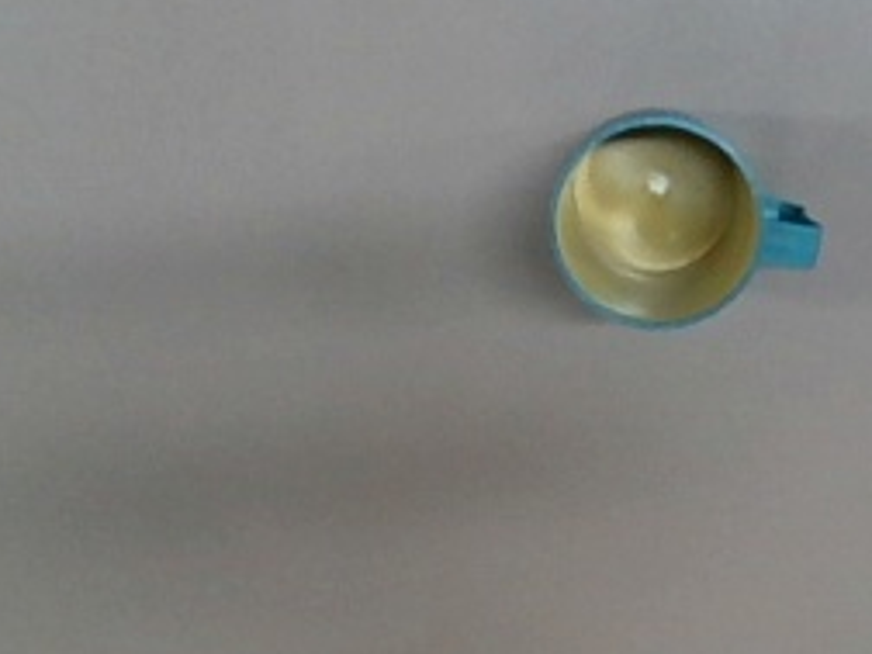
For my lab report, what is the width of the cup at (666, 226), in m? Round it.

0.09 m.

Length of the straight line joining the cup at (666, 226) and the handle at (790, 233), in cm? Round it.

6 cm.

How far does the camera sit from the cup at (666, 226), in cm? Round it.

60 cm.

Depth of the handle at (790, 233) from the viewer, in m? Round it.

0.59 m.

